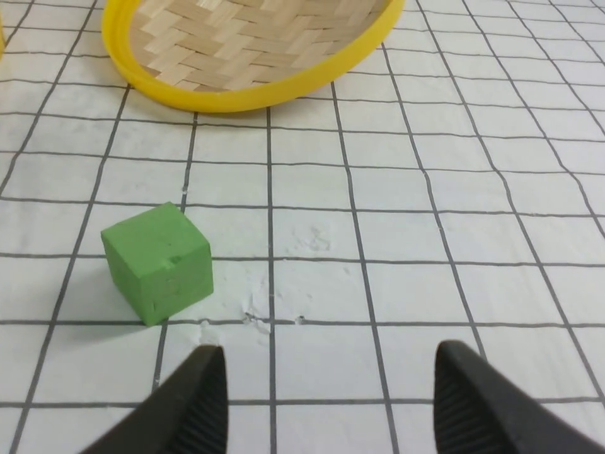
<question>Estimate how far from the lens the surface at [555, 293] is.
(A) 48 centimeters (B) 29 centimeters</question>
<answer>B</answer>
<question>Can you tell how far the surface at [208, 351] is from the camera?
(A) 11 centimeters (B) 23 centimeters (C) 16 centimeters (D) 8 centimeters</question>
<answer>A</answer>
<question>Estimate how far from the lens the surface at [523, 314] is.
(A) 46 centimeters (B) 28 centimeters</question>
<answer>B</answer>
